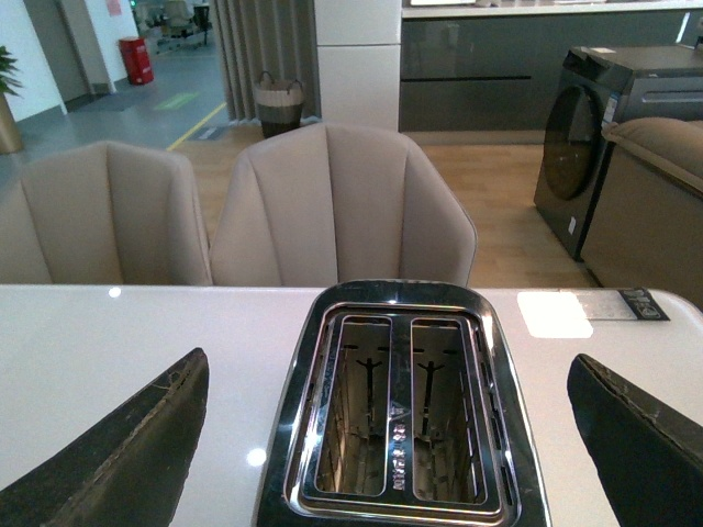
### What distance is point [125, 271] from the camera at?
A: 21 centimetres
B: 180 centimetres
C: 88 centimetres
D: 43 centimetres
C

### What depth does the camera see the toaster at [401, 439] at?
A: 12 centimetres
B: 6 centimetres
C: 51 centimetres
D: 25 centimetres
D

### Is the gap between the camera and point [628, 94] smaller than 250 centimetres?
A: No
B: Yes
B

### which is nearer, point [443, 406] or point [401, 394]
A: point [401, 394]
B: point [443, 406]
A

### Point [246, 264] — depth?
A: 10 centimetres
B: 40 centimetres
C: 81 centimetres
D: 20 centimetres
C

